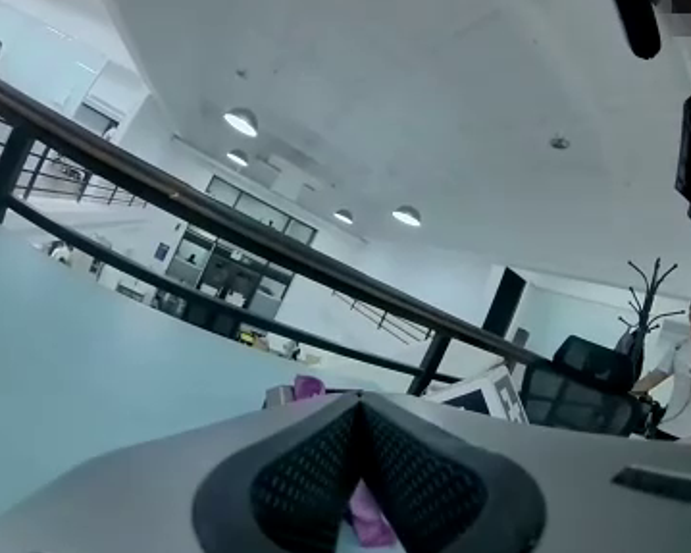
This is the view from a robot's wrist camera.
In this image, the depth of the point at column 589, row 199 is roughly 353.3 centimetres.
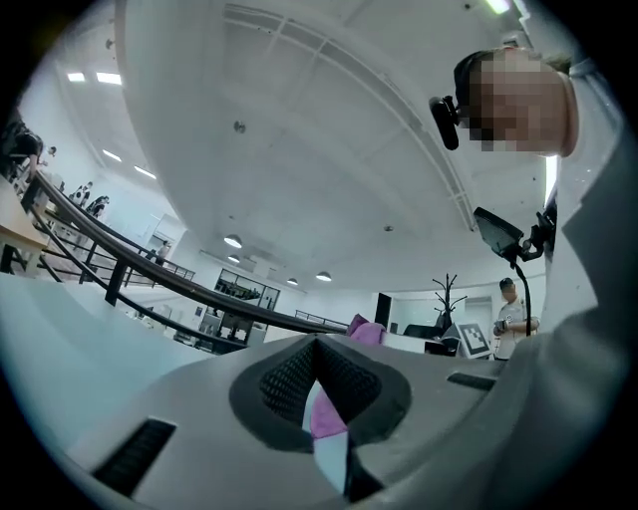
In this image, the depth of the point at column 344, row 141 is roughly 230.8 centimetres.
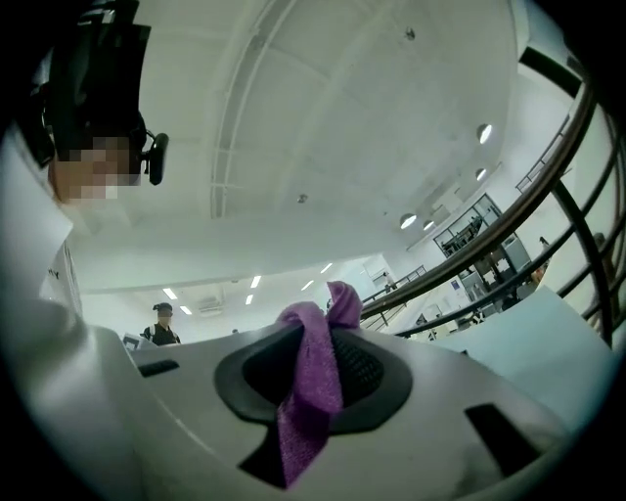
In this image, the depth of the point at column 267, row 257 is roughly 276.0 centimetres.
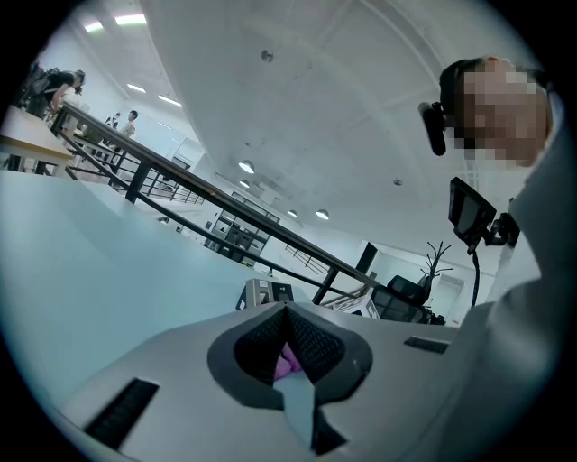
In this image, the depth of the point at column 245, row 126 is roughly 358.1 centimetres.
